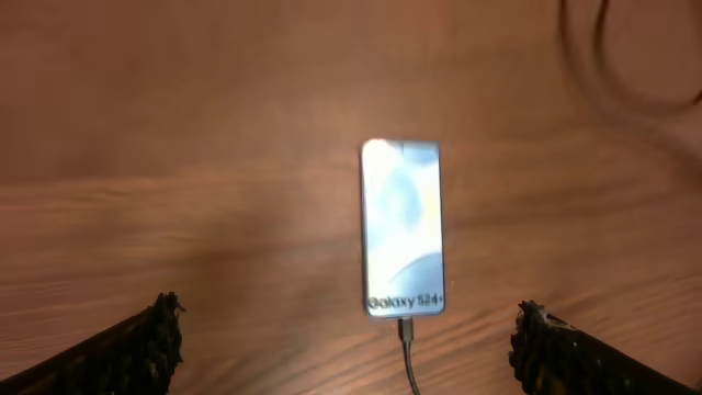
(1) Can you tell how far pixel (x=257, y=302) is from the camera, in inches?
Solution: 12.1in.
(2) Say which is nearer to the lens: pixel (x=71, y=30) or pixel (x=538, y=71).
Solution: Pixel (x=71, y=30).
(3) What depth does the camera see pixel (x=636, y=122) at, in inches?
Solution: 15.4in.
